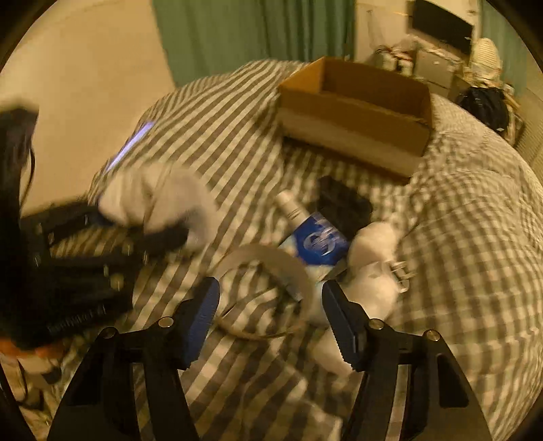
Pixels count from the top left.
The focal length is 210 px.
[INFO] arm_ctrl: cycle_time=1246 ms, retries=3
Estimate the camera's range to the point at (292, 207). 23.9 centimetres
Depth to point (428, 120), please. 19.4 centimetres
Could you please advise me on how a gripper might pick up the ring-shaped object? Please close the fingers gently on opposite sides of its outer edge and lift it slowly, without catching the cloth.
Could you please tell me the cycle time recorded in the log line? The recorded cycle time is 1246 ms.
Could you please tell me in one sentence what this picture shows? It shows a black gripper over a rumpled, striped cloth, with a ring-shaped object, some white and blue items and an open box on it.
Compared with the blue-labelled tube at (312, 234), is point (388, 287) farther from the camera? no
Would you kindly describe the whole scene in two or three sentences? A dark and light striped cloth covers the surface, and a black gripper reaches in from the lower edge and left side. A ring-shaped object lies near its fingertips, beside a cluster of white, blue and black items, with a brown open box behind them. Further back there are greenish curtains and what looks like part of a room with furniture.
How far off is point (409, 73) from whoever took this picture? 113.0 centimetres
